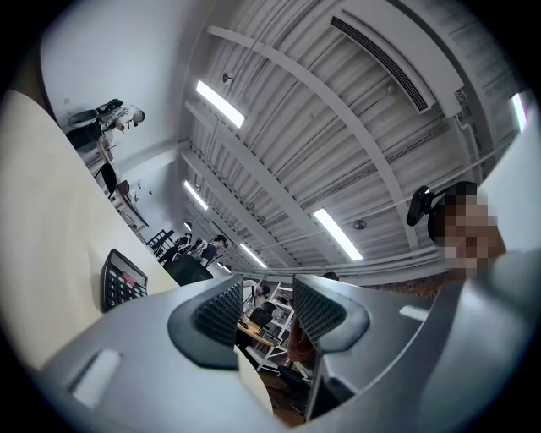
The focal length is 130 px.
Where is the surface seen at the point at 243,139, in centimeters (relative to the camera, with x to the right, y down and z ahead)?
(-53.8, -159.0, 247.0)

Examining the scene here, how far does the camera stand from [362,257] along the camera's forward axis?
6.061 feet

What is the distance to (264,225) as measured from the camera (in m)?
3.984

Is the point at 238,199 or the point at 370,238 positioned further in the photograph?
the point at 238,199

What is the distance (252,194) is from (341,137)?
242.8cm

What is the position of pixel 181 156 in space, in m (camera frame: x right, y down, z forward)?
(-2.903, -1.935, 3.519)

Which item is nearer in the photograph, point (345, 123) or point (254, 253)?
point (345, 123)

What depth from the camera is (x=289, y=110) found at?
1.679 meters

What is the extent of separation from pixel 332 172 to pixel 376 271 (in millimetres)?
2158

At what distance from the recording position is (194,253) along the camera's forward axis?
172.3 centimetres

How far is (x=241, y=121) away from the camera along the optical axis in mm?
1562

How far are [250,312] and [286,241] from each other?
1.994 meters

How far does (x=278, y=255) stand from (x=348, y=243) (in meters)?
2.511

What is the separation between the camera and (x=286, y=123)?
1855 millimetres

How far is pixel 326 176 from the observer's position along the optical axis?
6.755 feet

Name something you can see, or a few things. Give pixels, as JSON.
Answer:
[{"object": "calculator", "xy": [122, 279]}]

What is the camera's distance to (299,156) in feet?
6.913
